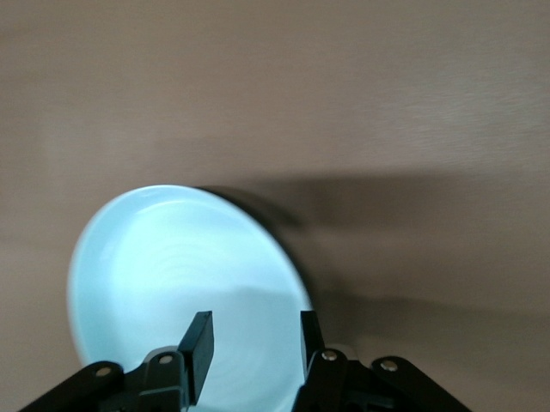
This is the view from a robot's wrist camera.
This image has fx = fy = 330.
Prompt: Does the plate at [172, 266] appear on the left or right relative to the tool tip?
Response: left

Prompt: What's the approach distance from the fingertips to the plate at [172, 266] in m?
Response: roughly 0.046 m

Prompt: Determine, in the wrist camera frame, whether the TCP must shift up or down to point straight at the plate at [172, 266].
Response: up

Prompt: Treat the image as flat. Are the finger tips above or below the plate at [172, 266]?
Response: below

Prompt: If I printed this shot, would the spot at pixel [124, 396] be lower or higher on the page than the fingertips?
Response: lower

